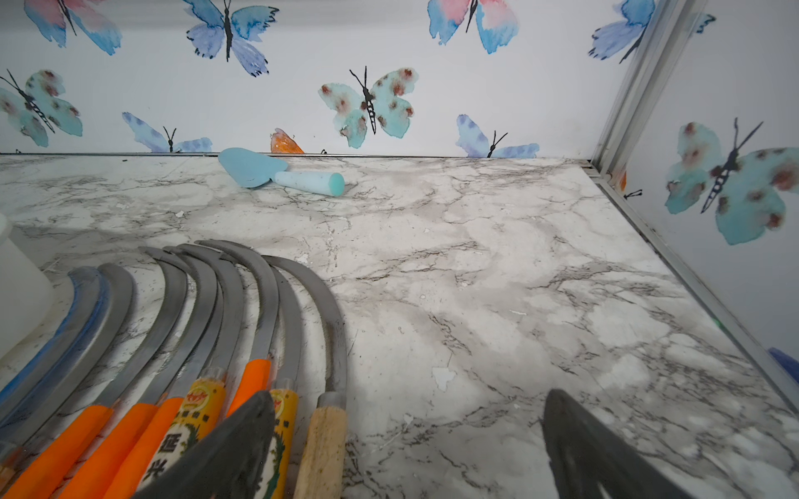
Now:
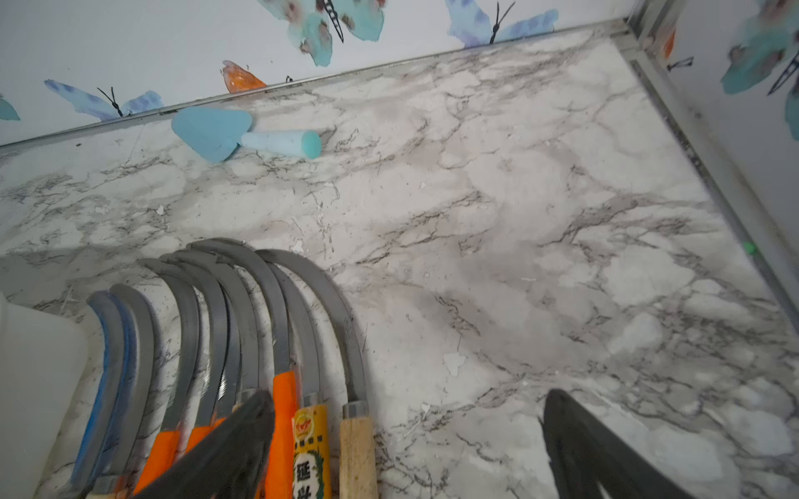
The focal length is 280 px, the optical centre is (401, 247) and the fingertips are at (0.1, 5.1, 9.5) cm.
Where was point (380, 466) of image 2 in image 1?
[346, 480]
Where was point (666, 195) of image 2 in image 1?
[635, 266]
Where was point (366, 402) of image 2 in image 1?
[344, 402]
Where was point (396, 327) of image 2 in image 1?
[387, 336]
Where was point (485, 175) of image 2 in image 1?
[481, 231]
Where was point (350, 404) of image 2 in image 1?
[327, 394]
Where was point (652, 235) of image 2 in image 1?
[628, 294]
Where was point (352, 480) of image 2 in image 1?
[315, 473]
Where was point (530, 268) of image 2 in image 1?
[521, 304]
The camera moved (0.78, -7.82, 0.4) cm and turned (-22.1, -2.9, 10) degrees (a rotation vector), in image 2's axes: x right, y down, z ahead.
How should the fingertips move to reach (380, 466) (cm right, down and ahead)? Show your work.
In image 1: (346, 480)
Lens distortion: small
Corrected for the turn = (346, 480) rotated by (22.1, 2.9, -10) degrees = (395, 339)
Parallax in y = 339 − 466 = -127 px
Pixels from centre = 339 − 247 = 92 px
Depth = (focal length × move down − pixels from centre × move ahead) / parallax = (280 × (-7.82) − 92 × 0.4) / (-127) = (-2189.6 − 36.8) / (-127) = -2226.4 / (-127) = 17.5 cm
Right of the camera ≈ -1.3 cm
Down from the camera ≈ 12.8 cm
From the fingertips = (right, down, depth) − fingertips = (-1.3, 12.8, 17.5) − (0.1, 5.1, 9.5) = (-1.4, 7.7, 8.0) cm
Between the fingers? no
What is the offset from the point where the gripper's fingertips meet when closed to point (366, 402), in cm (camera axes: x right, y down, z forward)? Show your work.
In image 1: (344, 402)
Lens distortion: small
Corrected for the turn = (344, 402) rotated by (22.1, 2.9, -10) degrees = (380, 286)
Parallax in y = 286 − 402 = -116 px
Pixels from centre = 286 − 247 = 39 px
Depth = (focal length × move down − pixels from centre × move ahead) / parallax = (280 × (-7.82) − 39 × 0.4) / (-116) = (-2189.6 − 15.6) / (-116) = -2205.2 / (-116) = 19.0 cm
Right of the camera ≈ -2.4 cm
Down from the camera ≈ 9.8 cm
From the fingertips = (right, down, depth) − fingertips = (-2.4, 9.8, 19.0) − (0.1, 5.1, 9.5) = (-2.5, 4.7, 9.5) cm
Between the fingers? no
